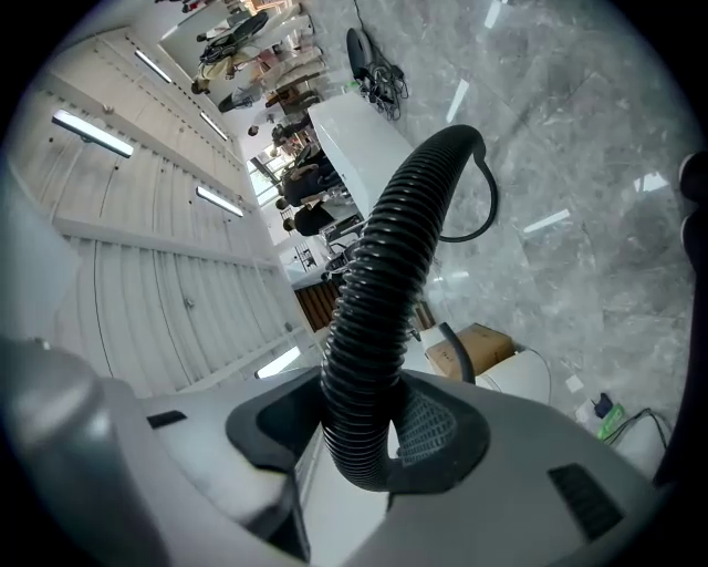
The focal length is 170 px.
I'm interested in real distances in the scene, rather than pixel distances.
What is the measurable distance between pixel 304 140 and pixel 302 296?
15.255 ft

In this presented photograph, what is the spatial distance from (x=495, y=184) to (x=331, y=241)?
3.894 metres

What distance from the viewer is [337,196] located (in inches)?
105.11

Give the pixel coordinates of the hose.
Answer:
(398,232)

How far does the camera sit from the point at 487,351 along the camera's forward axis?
3.669 ft

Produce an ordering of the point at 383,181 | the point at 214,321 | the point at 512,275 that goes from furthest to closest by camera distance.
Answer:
1. the point at 214,321
2. the point at 383,181
3. the point at 512,275

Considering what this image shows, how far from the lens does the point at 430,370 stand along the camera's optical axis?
2.573 meters

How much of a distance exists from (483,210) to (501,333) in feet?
3.484

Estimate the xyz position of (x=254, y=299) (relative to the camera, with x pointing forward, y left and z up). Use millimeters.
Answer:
(2888, 1939, -256)

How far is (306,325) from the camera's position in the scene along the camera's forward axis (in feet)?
12.848

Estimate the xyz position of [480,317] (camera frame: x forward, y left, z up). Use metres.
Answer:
(1.468, -1.255, -0.317)

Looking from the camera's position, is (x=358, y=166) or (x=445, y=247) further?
(x=445, y=247)

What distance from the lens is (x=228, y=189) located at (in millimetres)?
2973

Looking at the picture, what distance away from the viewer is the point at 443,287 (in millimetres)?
2084

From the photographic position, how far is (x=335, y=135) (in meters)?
1.234

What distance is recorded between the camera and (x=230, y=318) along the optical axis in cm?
211.2

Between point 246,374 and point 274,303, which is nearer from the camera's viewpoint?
point 246,374

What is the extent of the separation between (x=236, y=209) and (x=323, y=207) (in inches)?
74.16
